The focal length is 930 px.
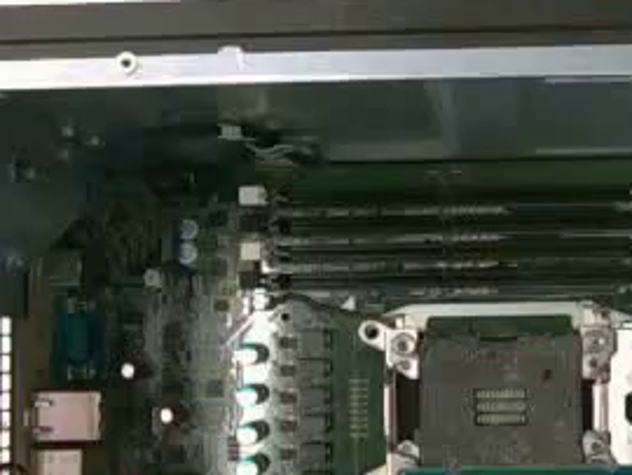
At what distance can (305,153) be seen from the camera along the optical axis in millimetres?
351

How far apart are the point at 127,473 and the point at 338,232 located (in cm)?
11.8

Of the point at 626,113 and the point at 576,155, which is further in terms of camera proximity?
the point at 576,155

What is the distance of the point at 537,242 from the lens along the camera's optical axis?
1.098 feet

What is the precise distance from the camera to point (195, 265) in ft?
1.180

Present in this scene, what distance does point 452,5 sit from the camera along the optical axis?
0.652 ft

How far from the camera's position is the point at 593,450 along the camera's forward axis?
0.321 m

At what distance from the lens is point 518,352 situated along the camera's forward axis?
33.1cm

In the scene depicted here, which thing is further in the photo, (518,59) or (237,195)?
(237,195)

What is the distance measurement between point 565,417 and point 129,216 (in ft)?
0.587

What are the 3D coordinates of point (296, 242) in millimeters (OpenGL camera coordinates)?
(-6, -2, -350)

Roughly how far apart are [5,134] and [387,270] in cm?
13.8

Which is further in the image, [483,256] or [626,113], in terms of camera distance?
[483,256]

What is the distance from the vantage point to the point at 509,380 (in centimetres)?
33.1

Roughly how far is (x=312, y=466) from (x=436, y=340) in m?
0.064

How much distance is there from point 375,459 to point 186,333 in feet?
0.278

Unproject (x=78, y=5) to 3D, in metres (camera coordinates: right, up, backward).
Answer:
(-0.051, 0.051, -0.214)

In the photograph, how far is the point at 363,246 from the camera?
34.7 centimetres

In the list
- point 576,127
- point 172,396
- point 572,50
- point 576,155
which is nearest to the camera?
point 572,50

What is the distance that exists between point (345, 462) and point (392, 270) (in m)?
0.072

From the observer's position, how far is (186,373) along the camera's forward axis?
357 mm

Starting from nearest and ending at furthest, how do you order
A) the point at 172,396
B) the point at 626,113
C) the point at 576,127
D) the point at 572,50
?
the point at 572,50 → the point at 626,113 → the point at 576,127 → the point at 172,396

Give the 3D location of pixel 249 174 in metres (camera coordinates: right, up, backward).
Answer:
(-0.024, 0.024, -0.358)
